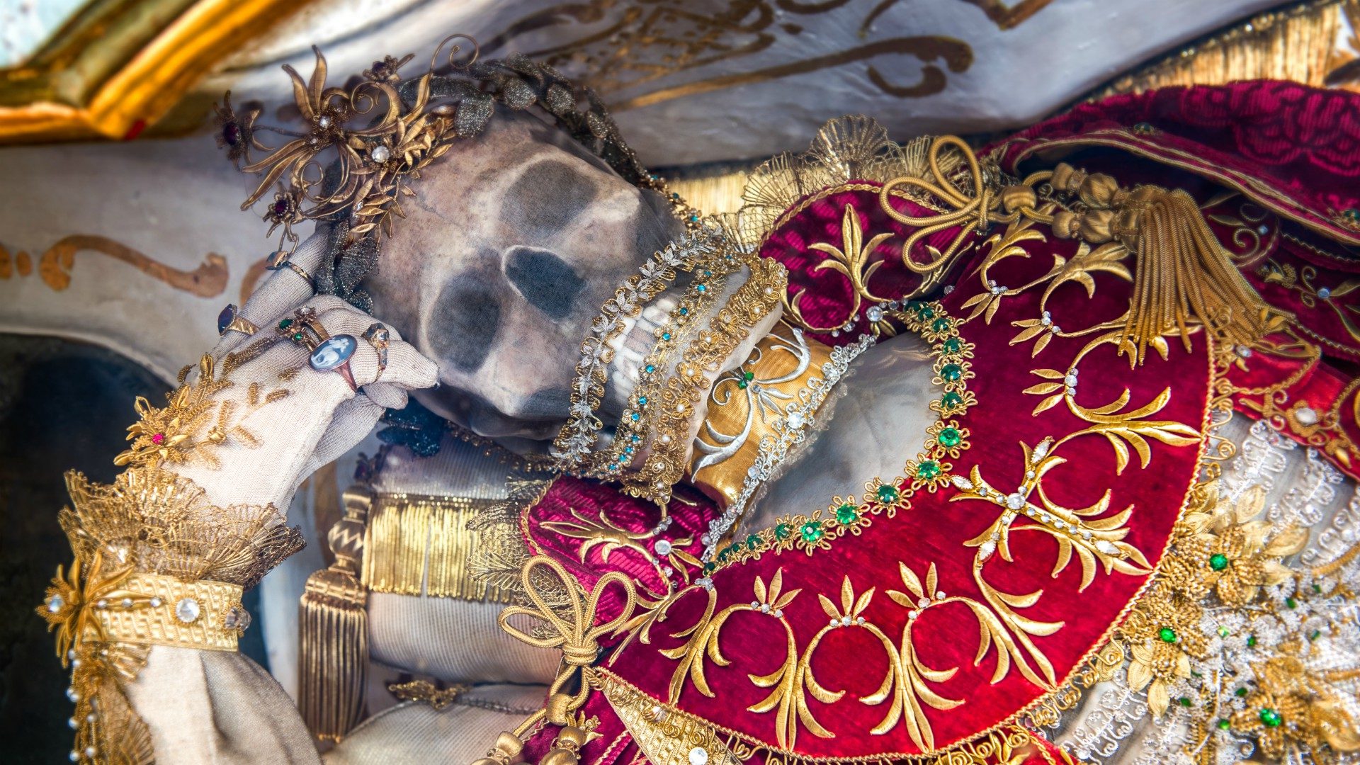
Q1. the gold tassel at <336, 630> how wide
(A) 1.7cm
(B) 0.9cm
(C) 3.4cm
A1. (C) 3.4cm

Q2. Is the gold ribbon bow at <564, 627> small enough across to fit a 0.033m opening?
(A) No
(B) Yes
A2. (A) No

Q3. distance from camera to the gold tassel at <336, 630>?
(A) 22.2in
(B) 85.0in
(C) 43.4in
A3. (A) 22.2in

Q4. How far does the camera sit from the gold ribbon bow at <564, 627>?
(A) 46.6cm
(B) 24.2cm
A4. (A) 46.6cm

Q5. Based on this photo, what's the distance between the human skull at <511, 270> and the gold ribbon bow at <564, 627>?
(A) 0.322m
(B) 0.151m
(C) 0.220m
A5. (B) 0.151m

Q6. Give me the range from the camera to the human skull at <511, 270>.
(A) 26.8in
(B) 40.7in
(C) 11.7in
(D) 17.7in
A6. (D) 17.7in

